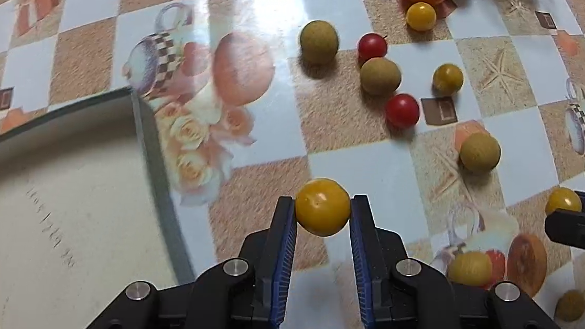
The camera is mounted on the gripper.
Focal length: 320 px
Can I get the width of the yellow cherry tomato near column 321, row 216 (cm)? I'd estimate 2.0 centimeters.
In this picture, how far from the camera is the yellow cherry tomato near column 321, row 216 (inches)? Close to 4.4 inches.
